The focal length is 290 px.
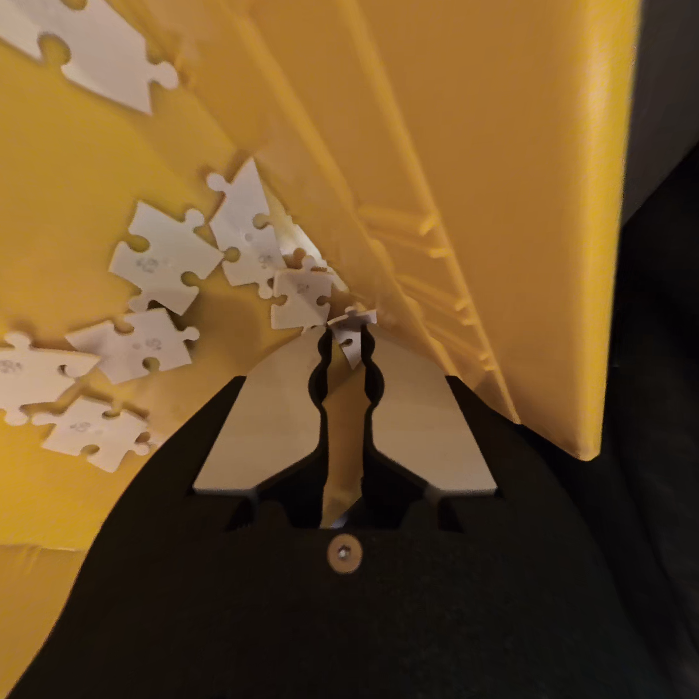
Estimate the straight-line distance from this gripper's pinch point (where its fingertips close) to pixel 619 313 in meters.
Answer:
0.24

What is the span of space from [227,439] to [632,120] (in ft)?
0.89

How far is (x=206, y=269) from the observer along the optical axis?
4.19 inches

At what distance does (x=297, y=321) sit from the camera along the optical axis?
133 mm

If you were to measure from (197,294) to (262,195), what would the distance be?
4.3 cm

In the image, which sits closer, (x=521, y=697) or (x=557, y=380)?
(x=521, y=697)

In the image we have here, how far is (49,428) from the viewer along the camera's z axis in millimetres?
111

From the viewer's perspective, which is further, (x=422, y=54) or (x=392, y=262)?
(x=392, y=262)

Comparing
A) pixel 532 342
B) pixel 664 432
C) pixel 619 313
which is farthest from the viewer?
pixel 619 313

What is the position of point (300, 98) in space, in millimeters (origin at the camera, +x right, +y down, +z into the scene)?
(-9, -46, 53)

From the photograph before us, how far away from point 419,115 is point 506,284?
3.1 cm

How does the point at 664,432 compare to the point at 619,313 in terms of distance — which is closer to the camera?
the point at 664,432

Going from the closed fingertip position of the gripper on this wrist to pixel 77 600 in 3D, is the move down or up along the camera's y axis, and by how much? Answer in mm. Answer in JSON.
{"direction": "down", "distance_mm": 50}

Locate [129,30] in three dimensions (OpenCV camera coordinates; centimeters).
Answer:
(-5.4, -7.9, 7.3)

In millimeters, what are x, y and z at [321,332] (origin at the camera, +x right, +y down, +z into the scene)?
(-11, -7, 117)

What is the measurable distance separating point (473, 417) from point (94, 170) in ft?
0.41

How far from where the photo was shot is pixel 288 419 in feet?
0.26

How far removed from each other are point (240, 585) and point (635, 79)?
10.80 inches

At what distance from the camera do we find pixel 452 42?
0.03 m

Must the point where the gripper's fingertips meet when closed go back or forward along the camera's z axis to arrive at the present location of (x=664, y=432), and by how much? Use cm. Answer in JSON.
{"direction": "forward", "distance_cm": 3.2}

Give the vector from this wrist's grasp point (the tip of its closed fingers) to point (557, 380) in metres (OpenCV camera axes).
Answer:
(0.049, 0.017, -0.076)

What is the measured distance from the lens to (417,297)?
87 mm

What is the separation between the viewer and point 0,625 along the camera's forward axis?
110mm

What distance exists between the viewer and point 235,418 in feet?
0.26

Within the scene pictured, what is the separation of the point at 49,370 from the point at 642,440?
0.30 m

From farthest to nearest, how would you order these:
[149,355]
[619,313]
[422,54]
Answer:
[619,313]
[149,355]
[422,54]

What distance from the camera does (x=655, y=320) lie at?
218mm
